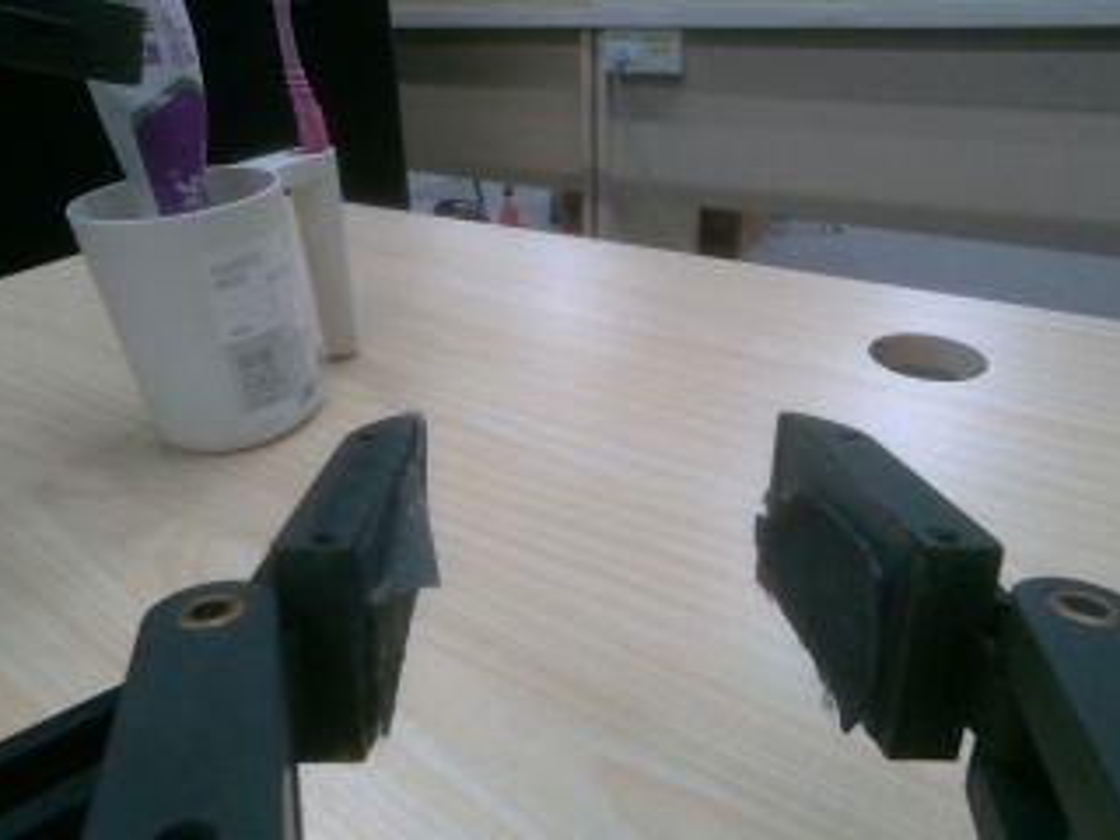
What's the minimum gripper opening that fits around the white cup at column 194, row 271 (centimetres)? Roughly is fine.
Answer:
About 7cm.
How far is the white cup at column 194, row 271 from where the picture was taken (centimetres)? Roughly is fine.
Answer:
About 26cm.
